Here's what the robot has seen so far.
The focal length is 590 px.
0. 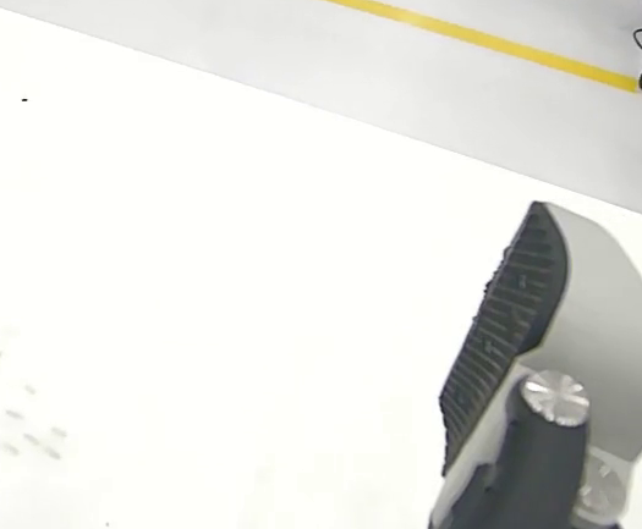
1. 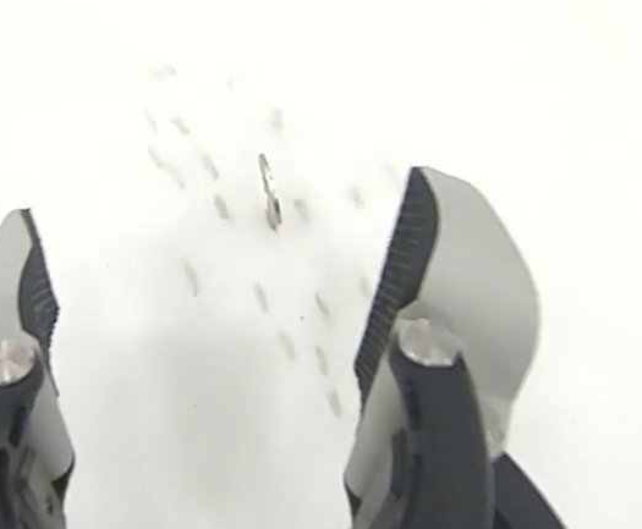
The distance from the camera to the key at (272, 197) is 18 centimeters.
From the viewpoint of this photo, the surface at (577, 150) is 19 centimeters away.
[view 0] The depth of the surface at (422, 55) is 196 centimeters.
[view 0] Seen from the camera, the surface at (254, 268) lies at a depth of 34 centimeters.
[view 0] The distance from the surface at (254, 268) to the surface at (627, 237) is 25 centimeters.
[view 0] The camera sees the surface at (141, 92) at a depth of 40 centimeters.
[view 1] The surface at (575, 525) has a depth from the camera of 18 centimeters.
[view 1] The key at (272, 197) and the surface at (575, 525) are 12 centimeters apart.
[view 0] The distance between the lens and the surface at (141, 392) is 28 centimeters.
